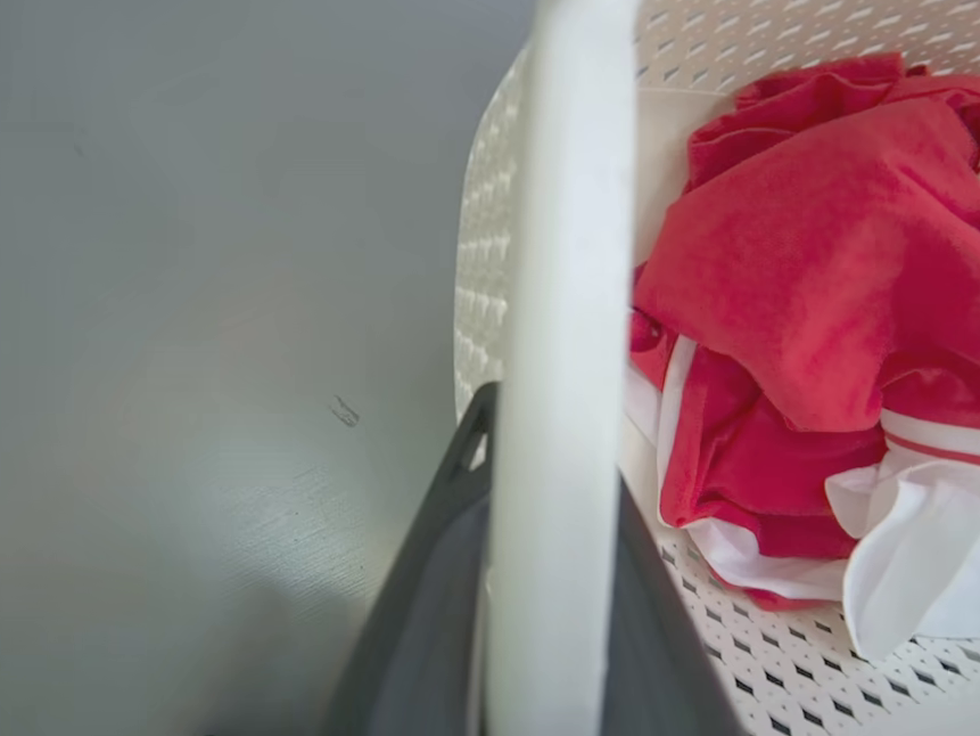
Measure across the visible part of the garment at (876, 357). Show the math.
Physical size ≈ 19.3 cm
Opposite edges: (791, 72), (959, 635)
Apparent size = √((959 - 791)² + (635 - 72)²) = 588 px
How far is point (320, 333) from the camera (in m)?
0.236
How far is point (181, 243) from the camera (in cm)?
22.0
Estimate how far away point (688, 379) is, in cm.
19.3
